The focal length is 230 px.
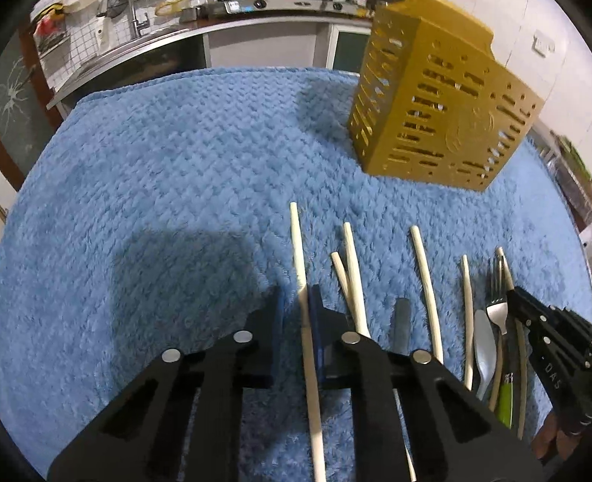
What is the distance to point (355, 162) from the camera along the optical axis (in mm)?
180

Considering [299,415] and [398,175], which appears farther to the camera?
[398,175]

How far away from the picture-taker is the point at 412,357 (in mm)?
67

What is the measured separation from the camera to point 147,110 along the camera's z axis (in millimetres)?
208

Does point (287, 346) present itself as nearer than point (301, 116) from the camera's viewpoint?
Yes

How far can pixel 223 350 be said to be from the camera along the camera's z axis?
0.07 metres

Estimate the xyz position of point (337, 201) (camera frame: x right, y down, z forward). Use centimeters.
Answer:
(2.9, -2.8, 16.0)

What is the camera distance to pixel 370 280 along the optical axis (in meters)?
0.14

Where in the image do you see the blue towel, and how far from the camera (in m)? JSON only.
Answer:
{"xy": [153, 192], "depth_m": 0.153}

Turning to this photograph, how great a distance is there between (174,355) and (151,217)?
113 mm

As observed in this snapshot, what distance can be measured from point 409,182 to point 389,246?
0.07m

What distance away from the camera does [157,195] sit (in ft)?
0.50

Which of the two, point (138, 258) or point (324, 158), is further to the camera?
point (324, 158)

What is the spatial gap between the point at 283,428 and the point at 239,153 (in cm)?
19.2

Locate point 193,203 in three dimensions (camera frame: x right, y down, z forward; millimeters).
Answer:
(-72, -26, 150)

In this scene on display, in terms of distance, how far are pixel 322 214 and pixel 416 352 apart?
106mm

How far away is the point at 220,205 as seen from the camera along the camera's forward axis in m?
0.15

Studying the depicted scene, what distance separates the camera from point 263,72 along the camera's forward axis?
10.20 inches
